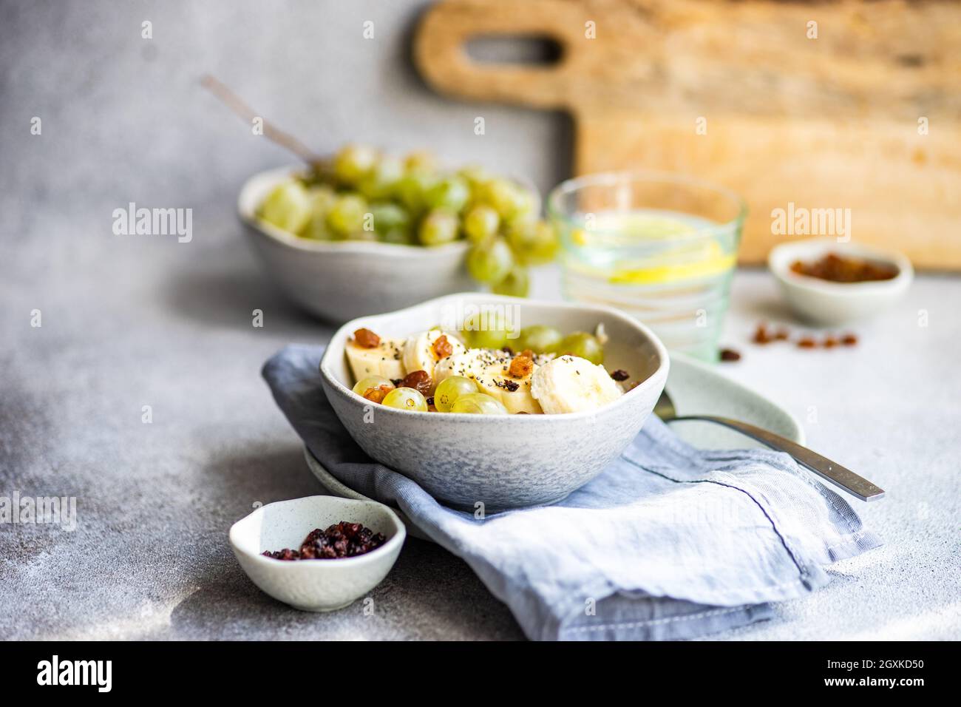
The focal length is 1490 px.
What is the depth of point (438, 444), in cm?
62.2
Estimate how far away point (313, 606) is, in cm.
61.1
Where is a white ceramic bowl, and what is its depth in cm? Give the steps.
Position in the image: (513, 438)
Opposite edges: (343, 421), (654, 400)
Apparent size = sqrt((654 - 343)^2 + (421 - 400)^2) = 312 px
Real size ≈ 13.3 cm
Distance = focal length * real size / apparent size = 1490 * 13.3 / 312 = 63.5 cm
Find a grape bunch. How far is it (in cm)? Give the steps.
Position in the image: (416, 211)
Opposite edges: (275, 188), (554, 239)
Apparent size = sqrt((554 - 275)^2 + (239 - 188)^2) = 284 px
Real size ≈ 16.4 cm
Distance = focal length * real size / apparent size = 1490 * 16.4 / 284 = 86.0 cm
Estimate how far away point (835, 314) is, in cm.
88.7
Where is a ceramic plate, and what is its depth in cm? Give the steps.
Position in the image: (688, 399)
Opposite edges: (323, 484), (780, 407)
Apparent size = sqrt((780 - 323)^2 + (484 - 407)^2) = 463 px
Real size ≈ 22.6 cm
Distance = focal length * real size / apparent size = 1490 * 22.6 / 463 = 72.7 cm
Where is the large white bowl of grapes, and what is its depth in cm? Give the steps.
Position in the image: (390, 231)
Opposite edges: (246, 228), (554, 234)
Apparent size = sqrt((554 - 246)^2 + (234 - 228)^2) = 308 px
Real size ≈ 17.8 cm
Distance = focal length * real size / apparent size = 1490 * 17.8 / 308 = 86.1 cm
